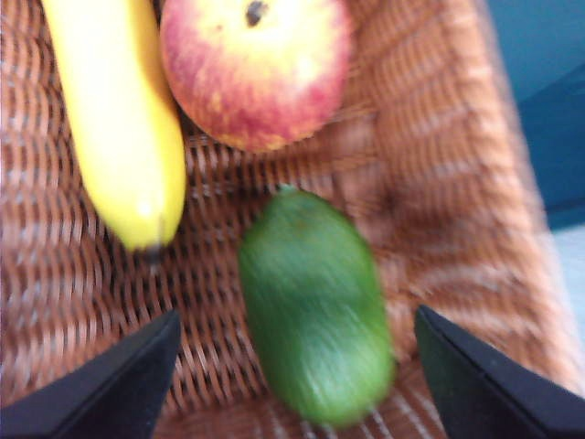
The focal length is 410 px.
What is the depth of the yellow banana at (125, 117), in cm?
15.1
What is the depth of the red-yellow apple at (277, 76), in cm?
14.7
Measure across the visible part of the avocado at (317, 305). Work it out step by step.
Real size ≈ 5.1 cm
Endpoints: (247, 317), (383, 294)
Size in the image = sqrt((383 - 247)^2 + (317 - 294)^2) = 138 px
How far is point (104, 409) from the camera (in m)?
0.083
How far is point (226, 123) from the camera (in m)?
0.146
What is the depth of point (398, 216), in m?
0.191
